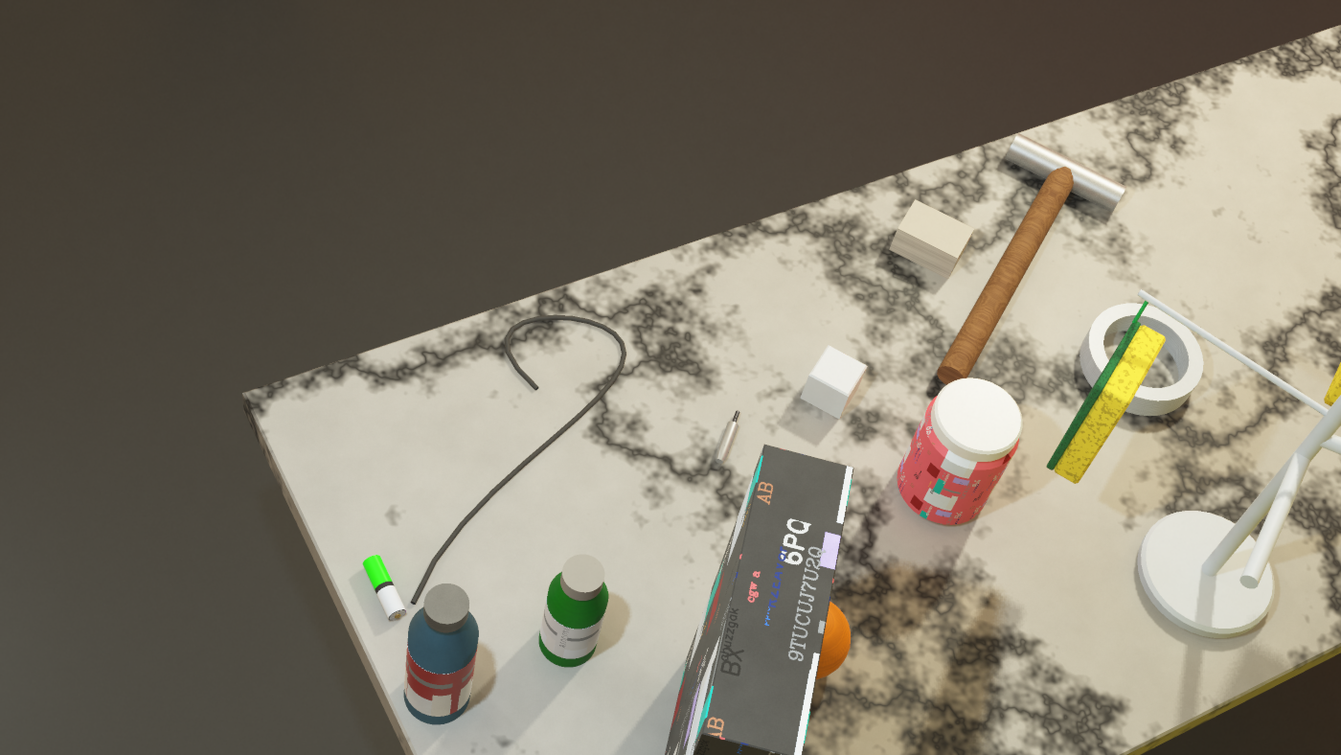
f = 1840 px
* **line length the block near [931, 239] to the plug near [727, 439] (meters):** 0.3
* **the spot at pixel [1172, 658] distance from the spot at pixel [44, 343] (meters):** 1.4
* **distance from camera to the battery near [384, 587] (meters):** 1.4
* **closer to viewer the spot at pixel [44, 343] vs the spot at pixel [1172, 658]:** spot at pixel [1172, 658]
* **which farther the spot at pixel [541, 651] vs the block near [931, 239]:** block near [931, 239]
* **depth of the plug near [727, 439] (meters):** 1.5
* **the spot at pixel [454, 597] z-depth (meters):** 1.2
